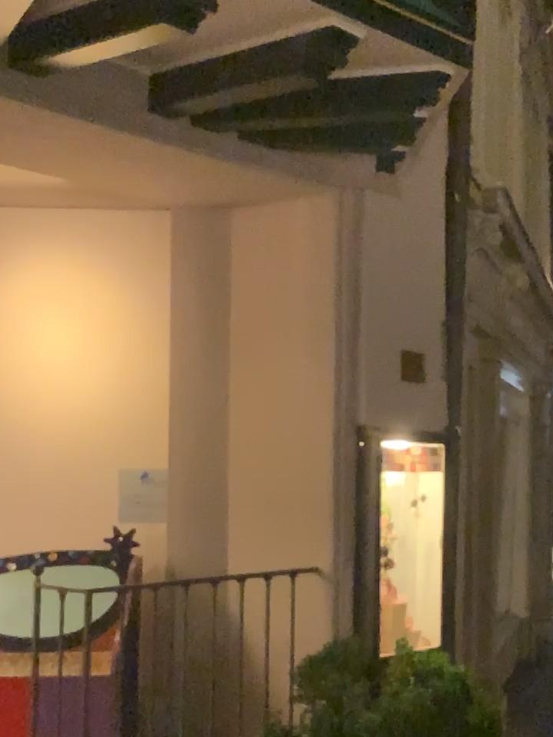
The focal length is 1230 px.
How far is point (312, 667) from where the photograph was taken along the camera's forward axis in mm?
4706

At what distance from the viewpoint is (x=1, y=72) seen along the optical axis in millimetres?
3990

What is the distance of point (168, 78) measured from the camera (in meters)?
4.13

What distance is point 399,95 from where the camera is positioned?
4.45m

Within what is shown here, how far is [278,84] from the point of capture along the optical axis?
4204 millimetres
